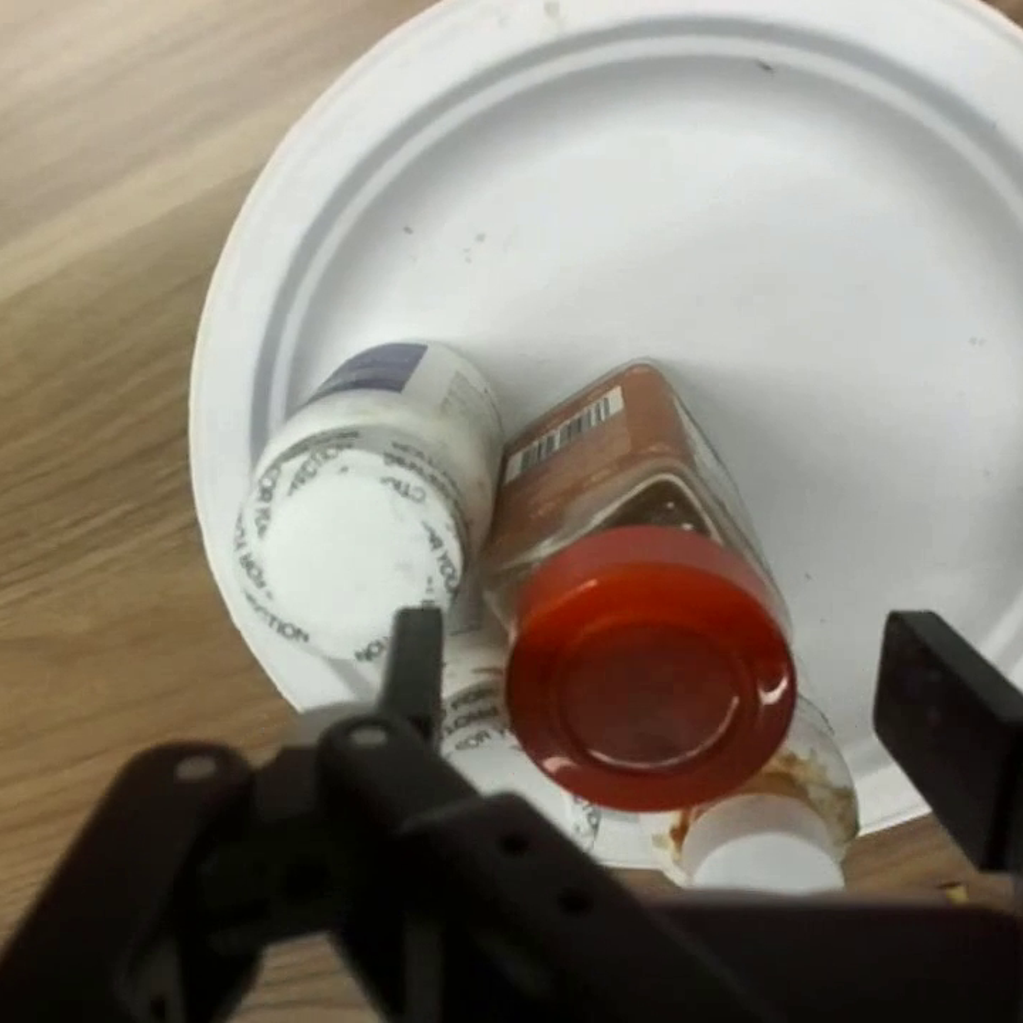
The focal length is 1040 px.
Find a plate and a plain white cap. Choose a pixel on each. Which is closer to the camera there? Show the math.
Plate: at (806, 196), depth ≈ 22.4 cm
Plain white cap: at (756, 843), depth ≈ 18.0 cm
Depths: 18.0 < 22.4
Closer: plain white cap
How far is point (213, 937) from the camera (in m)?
0.110
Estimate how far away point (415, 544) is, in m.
0.174
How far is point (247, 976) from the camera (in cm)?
11.6
